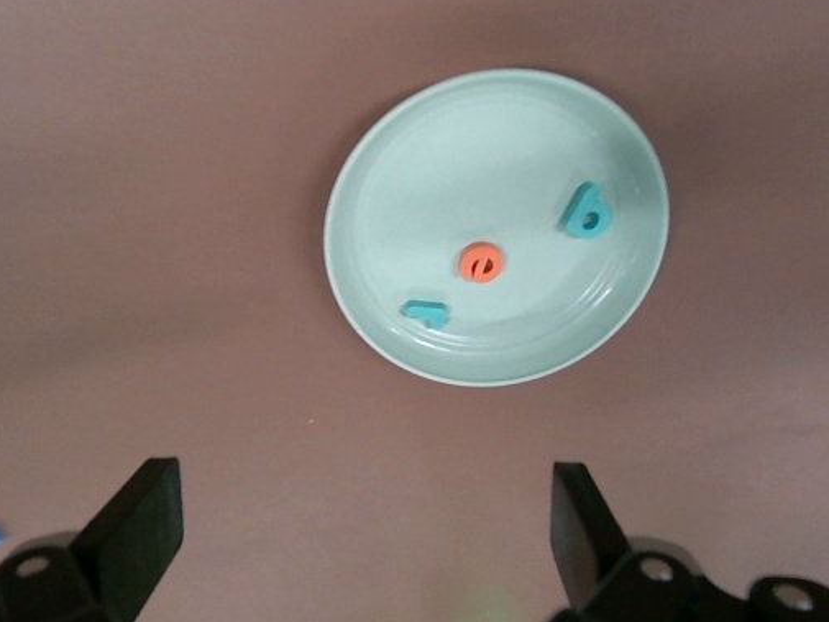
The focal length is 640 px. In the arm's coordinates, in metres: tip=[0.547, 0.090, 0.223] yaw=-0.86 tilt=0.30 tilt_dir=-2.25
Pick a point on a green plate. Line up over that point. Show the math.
Green plate: pixel (427, 178)
Going straight down, the gripper lands at: (368, 197)
Offset right in the picture ≈ 0.034 m
Offset up in the picture ≈ 0.009 m
Picture right, in the arm's axes = (cos(yaw), sin(yaw)) = (cos(-0.86), sin(-0.86)) = (0.652, -0.758)
Picture up, in the arm's axes = (-sin(yaw), cos(yaw)) = (0.758, 0.652)
Move = offset right × picture right + offset up × picture up = 0.034 × (0.652, -0.758) + 0.009 × (0.758, 0.652) = (0.029, -0.020) m
New position = tip + move = (0.547, 0.090) + (0.029, -0.020) = (0.576, 0.070) m
Distance to move = √(0.029² + (-0.020)²) = 0.035 m
Lined up before the move (within 0.02 m)? 0.035 ≥ 0.02, so no
